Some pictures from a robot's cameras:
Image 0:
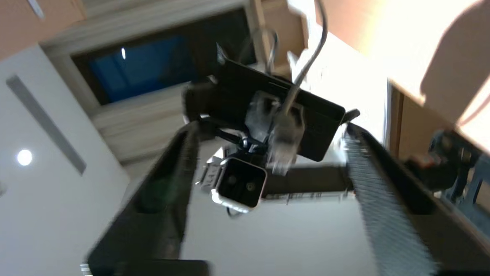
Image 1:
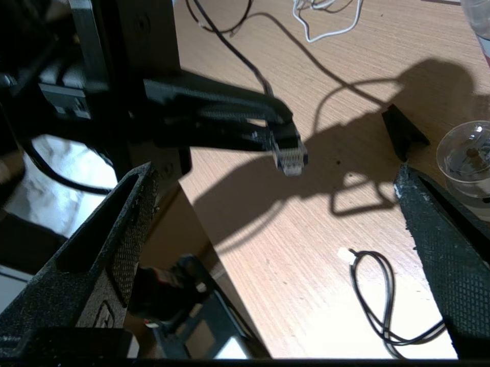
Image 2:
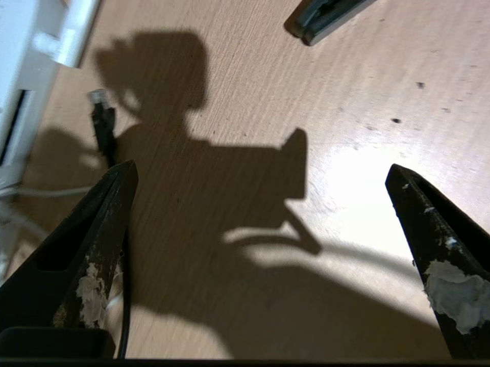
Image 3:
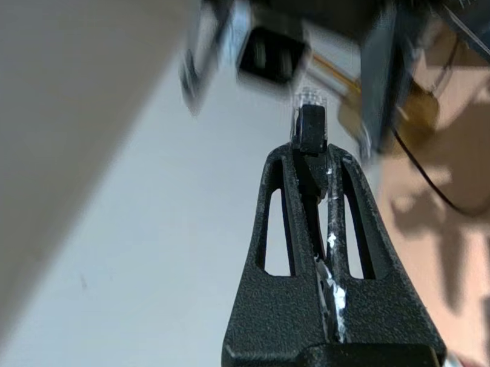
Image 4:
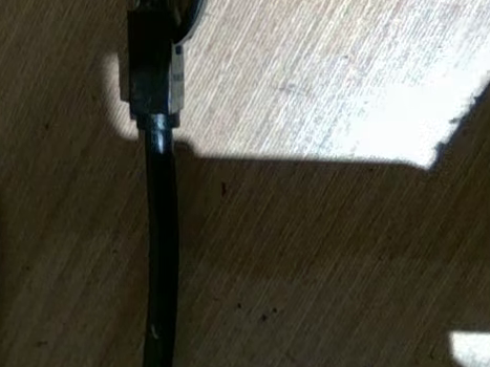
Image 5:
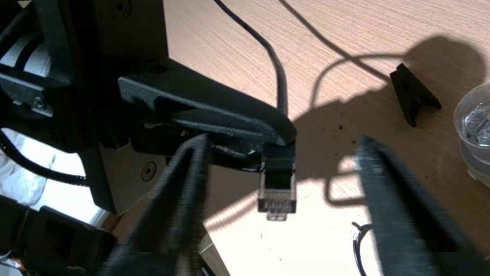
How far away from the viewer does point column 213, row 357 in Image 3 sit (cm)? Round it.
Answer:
43 centimeters.
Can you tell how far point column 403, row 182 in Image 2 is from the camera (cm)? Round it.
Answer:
11 centimeters.
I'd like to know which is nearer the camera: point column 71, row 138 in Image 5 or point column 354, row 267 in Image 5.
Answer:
Point column 71, row 138 in Image 5.
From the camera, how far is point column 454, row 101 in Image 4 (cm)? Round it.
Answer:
13 centimeters.
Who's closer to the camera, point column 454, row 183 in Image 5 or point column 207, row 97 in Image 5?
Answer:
Point column 207, row 97 in Image 5.
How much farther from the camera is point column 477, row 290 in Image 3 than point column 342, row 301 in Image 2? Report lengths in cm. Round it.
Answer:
16 centimeters.
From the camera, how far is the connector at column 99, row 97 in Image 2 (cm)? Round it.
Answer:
23 centimeters.
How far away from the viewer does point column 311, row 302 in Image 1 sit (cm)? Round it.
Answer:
36 centimeters.
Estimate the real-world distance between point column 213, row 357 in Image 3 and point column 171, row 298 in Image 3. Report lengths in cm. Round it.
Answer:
8 centimeters.
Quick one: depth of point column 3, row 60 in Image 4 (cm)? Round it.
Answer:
13 centimeters.
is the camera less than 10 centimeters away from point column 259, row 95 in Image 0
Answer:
No.
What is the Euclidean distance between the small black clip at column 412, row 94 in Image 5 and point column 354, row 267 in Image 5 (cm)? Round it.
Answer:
17 centimeters.
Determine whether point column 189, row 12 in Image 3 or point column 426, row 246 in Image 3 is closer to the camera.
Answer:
Point column 426, row 246 in Image 3.
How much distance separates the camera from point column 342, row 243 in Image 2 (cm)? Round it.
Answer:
22 centimeters.
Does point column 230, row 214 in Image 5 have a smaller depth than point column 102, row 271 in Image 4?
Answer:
No.
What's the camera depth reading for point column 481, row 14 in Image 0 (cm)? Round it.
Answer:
36 centimeters.
